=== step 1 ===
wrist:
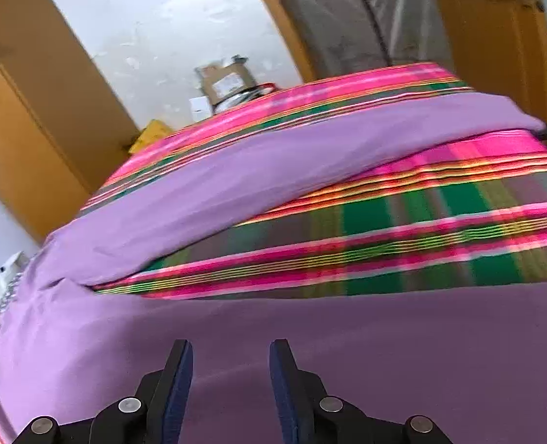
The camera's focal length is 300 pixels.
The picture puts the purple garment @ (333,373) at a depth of 5.1 inches.
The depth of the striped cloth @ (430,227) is 7.3 inches.
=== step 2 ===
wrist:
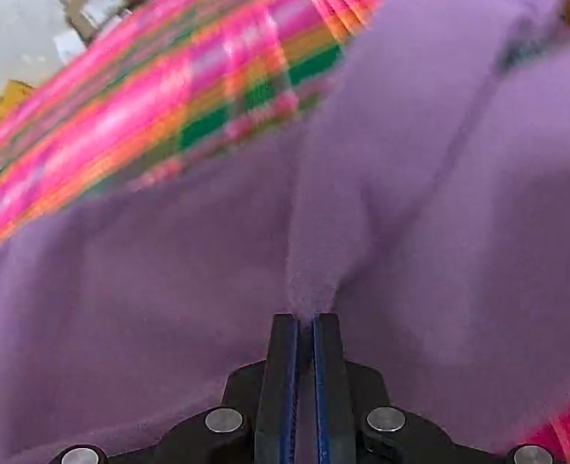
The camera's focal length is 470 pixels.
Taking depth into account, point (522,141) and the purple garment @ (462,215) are 1.4 inches apart.
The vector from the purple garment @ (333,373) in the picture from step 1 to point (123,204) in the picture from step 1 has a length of 16.0 inches.
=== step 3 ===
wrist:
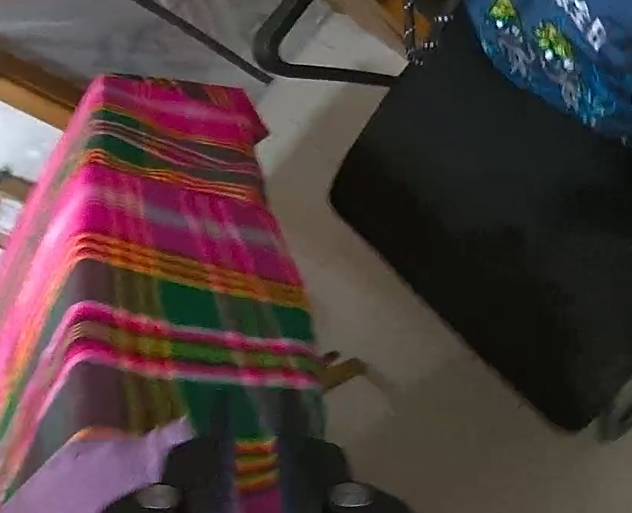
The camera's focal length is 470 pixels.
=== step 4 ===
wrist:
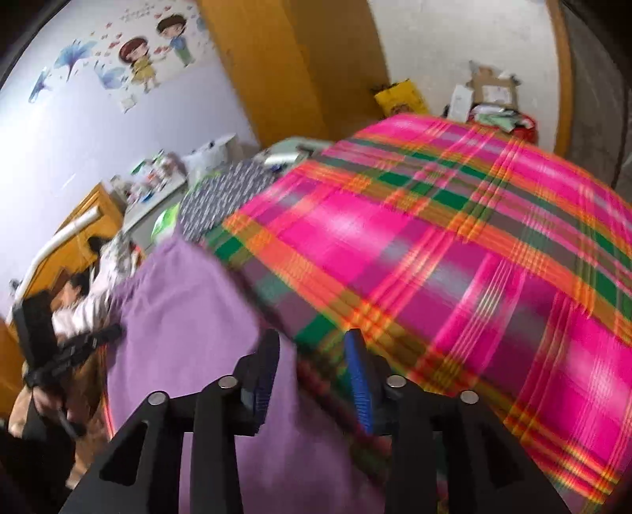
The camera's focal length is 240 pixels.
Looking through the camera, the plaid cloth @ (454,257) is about 7.2 inches away.
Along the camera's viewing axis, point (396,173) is 11.0 inches out.
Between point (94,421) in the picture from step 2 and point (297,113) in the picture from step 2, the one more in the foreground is point (94,421) in the picture from step 2.
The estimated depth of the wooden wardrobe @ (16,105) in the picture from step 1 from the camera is 34.2 inches.
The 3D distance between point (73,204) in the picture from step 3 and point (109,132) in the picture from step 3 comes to 4.7 inches.
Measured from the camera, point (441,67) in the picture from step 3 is 20.2 inches away.
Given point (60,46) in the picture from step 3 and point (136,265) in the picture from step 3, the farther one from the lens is point (60,46) in the picture from step 3.
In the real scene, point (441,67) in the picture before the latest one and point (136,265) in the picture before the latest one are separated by 16.7 inches, point to point.
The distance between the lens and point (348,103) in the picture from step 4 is 38.2 inches.
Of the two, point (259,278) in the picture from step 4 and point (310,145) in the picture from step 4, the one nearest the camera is point (259,278) in the picture from step 4.
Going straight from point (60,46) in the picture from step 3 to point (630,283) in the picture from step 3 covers 66.3 inches.
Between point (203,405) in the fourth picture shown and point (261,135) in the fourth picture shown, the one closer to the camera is point (203,405) in the fourth picture shown.
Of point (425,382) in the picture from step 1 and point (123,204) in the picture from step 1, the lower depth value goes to point (425,382) in the picture from step 1.
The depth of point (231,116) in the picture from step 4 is 53.5 inches.
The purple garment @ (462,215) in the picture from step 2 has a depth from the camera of 5.5 inches.
